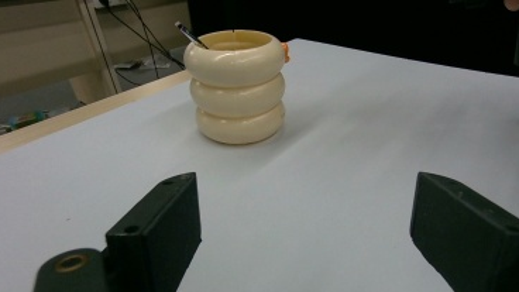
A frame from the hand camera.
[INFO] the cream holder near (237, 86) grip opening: 10 centimeters.
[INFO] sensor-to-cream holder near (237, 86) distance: 29 centimeters.
